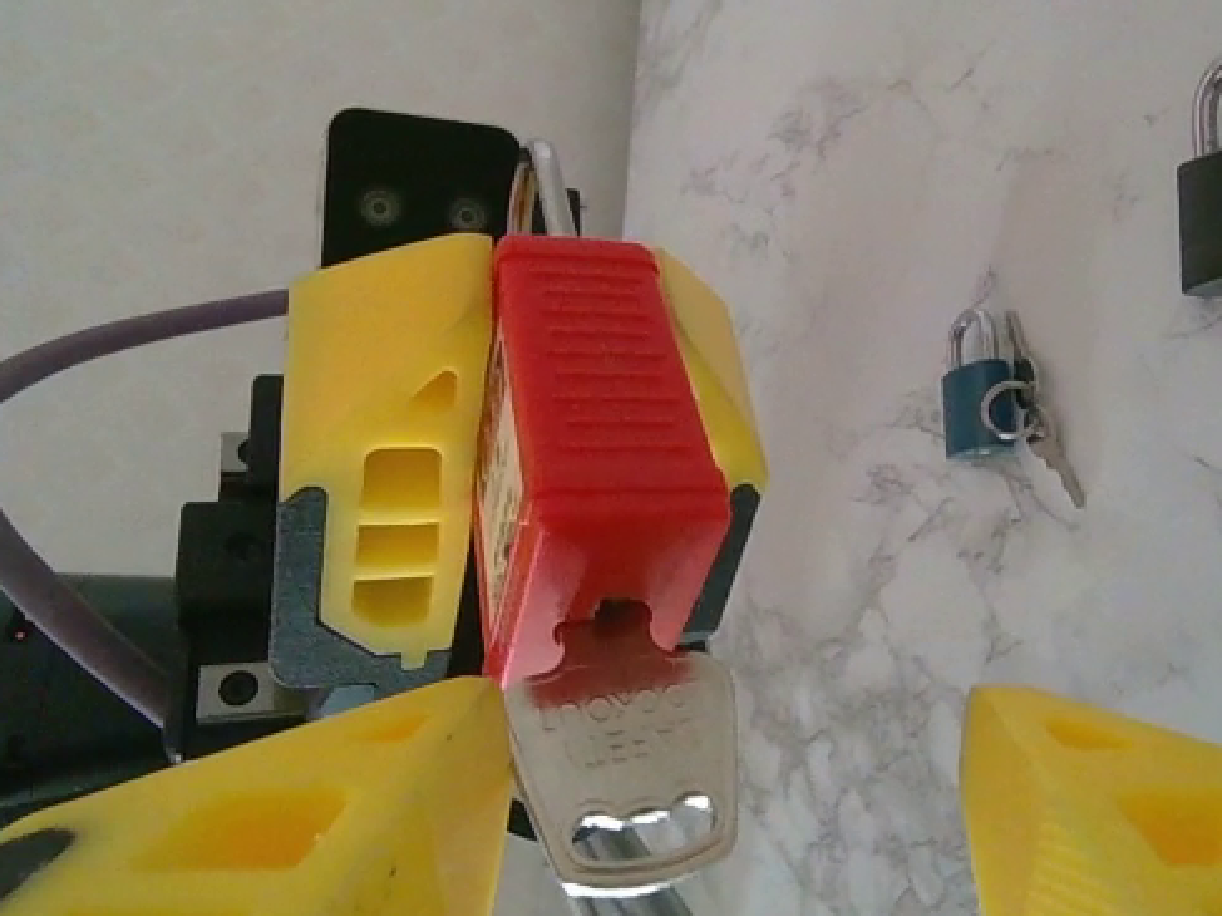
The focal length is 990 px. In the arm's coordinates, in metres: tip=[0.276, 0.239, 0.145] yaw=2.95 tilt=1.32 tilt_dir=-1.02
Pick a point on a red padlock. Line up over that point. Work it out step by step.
Red padlock: at (608, 417)
Spot straight below the gripper: right of the picture
Offset right in the picture ≈ -0.004 m
Offset up in the picture ≈ 0.031 m
Picture right, in the arm's axes = (cos(yaw), sin(yaw)) = (cos(2.95), sin(2.95)) = (-0.982, 0.190)
Picture up, in the arm's axes = (-sin(yaw), cos(yaw)) = (-0.190, -0.982)
Move = offset right · picture right + offset up · picture up = -0.004 · (-0.982, 0.190) + 0.031 · (-0.190, -0.982) = (-0.002, -0.031) m
New position = tip + move = (0.276, 0.239) + (-0.002, -0.031) = (0.274, 0.208) m
Length of the move = √((-0.002)² + (-0.031)²) = 0.031 m
Lined up before moving (within 0.02 m)? 0.031 ≥ 0.02, so no
